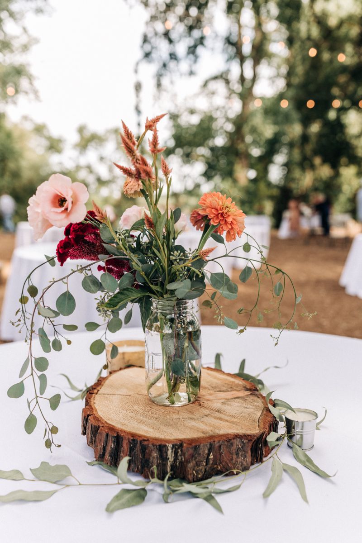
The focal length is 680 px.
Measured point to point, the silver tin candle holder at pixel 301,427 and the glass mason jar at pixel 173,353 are 240 mm apart.
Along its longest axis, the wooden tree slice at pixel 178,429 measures 313 mm.
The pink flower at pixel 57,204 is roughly 99 mm across.
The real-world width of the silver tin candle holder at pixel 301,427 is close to 47 mm.
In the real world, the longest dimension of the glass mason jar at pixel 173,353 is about 175 mm.
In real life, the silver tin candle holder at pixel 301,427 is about 69 mm long.
